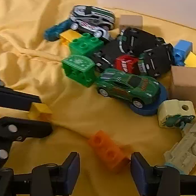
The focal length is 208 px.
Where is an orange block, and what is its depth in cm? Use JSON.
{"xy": [110, 150], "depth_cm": 16.0}
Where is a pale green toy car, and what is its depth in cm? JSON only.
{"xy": [188, 147], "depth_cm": 15.4}
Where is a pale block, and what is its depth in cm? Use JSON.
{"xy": [174, 113], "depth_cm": 16.7}
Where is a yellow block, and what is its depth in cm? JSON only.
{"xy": [40, 112], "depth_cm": 18.3}
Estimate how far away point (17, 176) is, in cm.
9.0
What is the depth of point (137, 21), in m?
0.239
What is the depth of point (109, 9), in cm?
31.1
